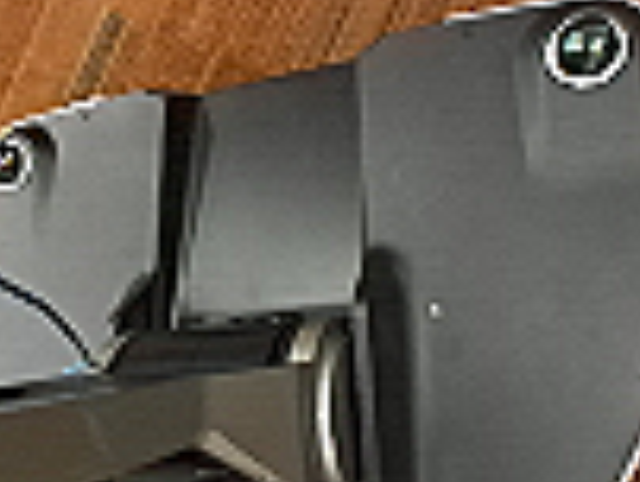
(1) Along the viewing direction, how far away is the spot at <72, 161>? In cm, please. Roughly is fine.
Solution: 57 cm.
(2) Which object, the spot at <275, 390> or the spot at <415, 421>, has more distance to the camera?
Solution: The spot at <415, 421>.
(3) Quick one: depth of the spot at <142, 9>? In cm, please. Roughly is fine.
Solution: 90 cm.
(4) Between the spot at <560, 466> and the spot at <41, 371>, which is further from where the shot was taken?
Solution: The spot at <41, 371>.
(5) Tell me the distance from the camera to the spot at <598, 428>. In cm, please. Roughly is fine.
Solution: 35 cm.
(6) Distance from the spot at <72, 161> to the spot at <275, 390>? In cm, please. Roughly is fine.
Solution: 37 cm.
